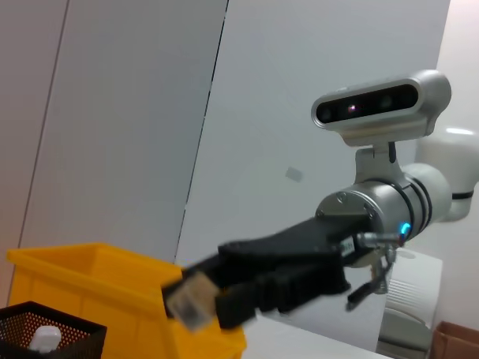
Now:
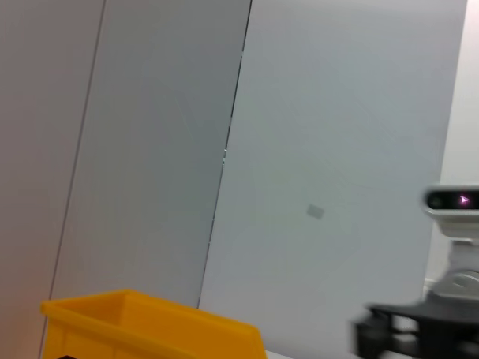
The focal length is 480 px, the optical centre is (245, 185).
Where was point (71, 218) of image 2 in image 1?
[41, 167]
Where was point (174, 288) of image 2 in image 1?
[149, 246]
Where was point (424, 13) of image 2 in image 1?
out of view
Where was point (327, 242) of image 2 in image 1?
[303, 205]
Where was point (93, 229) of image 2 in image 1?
[65, 181]
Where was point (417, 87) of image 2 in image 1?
[401, 52]
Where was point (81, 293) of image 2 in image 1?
[52, 244]
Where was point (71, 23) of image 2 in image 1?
out of view
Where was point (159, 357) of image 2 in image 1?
[127, 305]
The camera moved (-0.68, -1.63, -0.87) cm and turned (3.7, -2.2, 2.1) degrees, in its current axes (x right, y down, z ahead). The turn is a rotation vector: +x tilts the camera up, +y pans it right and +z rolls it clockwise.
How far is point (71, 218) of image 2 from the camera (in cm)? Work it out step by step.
Same point in image 1: (41, 167)
Lens distortion: small
With the camera's turn undone = (41, 167) rotated by (-3.7, 2.2, -2.1) degrees = (62, 205)
Disparity in y = 205 - 218 = -13 px
Pixels from centre = 205 - 185 = 20 px
Depth = (focal length * move down - pixels from centre * move ahead) / disparity = (480 * (-1.63) - 20 * (-0.87)) / (-13) = (-782.4 - (-17.4)) / (-13) = -765 / (-13) = 58.8 cm
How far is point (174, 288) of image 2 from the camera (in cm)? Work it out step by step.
Same point in image 1: (149, 246)
Lens distortion: small
With the camera's turn undone = (149, 246) rotated by (-3.7, 2.2, -2.1) degrees = (170, 280)
Disparity in y = 280 - 288 = -8 px, too small to triangulate
Depth by eye ~ 86.5 cm
